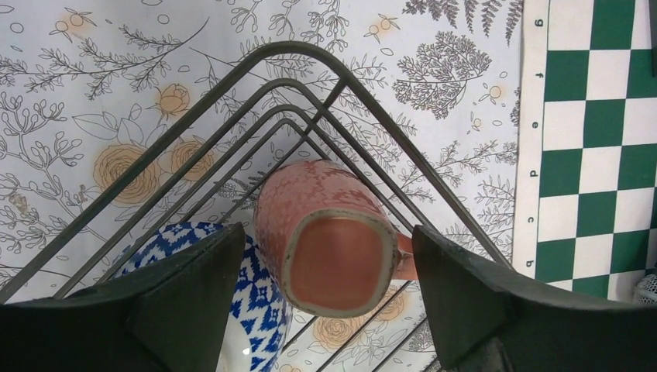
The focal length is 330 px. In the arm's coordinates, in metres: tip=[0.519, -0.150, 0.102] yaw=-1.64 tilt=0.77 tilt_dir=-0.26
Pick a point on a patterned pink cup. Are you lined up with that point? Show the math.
Patterned pink cup: pixel (329, 248)
Going straight down, the gripper lands at: (325, 231)
Gap right in the picture ≈ -0.003 m
Gap up in the picture ≈ 0.001 m
Picture right, in the arm's axes = (cos(yaw), sin(yaw)) = (cos(-1.64), sin(-1.64)) = (-0.069, -0.998)
Picture up, in the arm's axes = (-sin(yaw), cos(yaw)) = (0.998, -0.069)
Move = gap right × picture right + gap up × picture up = -0.003 × (-0.069, -0.998) + 0.001 × (0.998, -0.069) = (0.001, 0.003) m
Goal = tip + move = (0.519, -0.150) + (0.001, 0.003) = (0.520, -0.147) m
Length of the move = √(0.001² + 0.003²) = 0.003 m
Lined up (within 0.02 m)? 0.003 < 0.02, so yes
